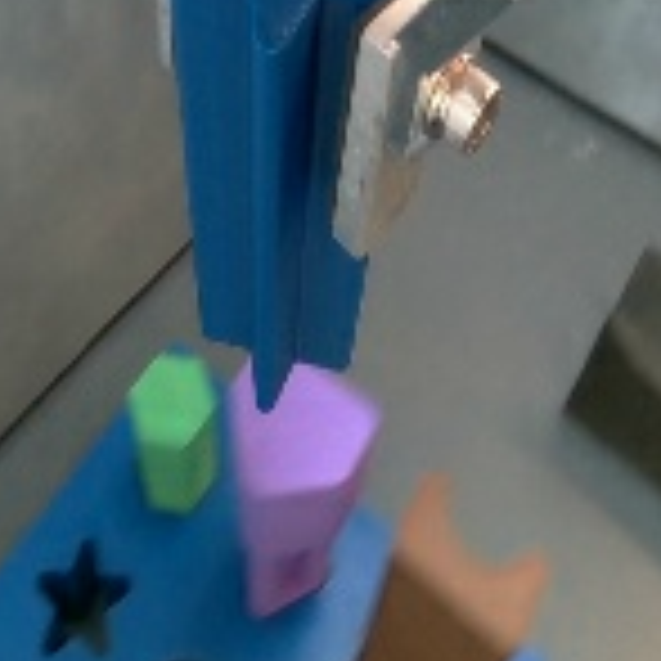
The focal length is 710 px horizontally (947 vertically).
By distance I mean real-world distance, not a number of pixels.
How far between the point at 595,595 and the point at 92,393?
31.3cm

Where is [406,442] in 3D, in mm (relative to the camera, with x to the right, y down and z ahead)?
(46, 52, 457)

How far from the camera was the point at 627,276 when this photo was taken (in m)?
0.54

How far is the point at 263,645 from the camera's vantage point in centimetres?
33.9

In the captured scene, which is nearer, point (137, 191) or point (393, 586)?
point (393, 586)

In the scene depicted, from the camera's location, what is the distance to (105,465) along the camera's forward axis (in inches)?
14.63

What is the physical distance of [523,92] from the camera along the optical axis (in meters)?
0.63

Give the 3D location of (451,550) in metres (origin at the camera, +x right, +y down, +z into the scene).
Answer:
(0.042, 0.058, 0.262)

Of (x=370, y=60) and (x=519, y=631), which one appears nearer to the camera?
(x=370, y=60)

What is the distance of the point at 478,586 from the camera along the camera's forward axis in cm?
25.6

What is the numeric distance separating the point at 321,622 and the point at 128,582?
3.78 inches

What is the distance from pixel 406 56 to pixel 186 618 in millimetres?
282

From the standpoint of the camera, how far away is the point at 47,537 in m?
0.35

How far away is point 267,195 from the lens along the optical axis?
5.36 inches

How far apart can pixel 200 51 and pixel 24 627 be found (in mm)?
274

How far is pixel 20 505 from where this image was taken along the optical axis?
16.02 inches

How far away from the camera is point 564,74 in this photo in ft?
2.04

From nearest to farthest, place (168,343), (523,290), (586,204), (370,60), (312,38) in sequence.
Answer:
(370,60) → (312,38) → (168,343) → (523,290) → (586,204)

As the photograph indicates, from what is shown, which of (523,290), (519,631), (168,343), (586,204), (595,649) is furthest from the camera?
(586,204)

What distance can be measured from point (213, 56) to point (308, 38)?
0.064 feet

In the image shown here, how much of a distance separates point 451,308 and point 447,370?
0.04 meters

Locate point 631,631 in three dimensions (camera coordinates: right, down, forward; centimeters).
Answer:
(16.3, 12.3, 41.9)

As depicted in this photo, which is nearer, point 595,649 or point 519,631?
point 519,631
